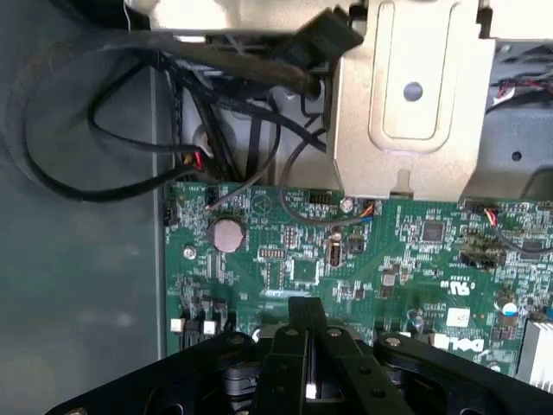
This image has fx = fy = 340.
Query: Report the depth value at point (x=212, y=160). (in cm)
Result: 20.5 centimetres
Query: How far does the folded grey sheet-metal bracket at pixel (x=407, y=96) lie from the point of view of this shot in cm?
Result: 11.0 centimetres
Query: Of the round silver coin battery at pixel (x=227, y=234) and point (x=103, y=105), which has the smaller depth?
Result: point (x=103, y=105)
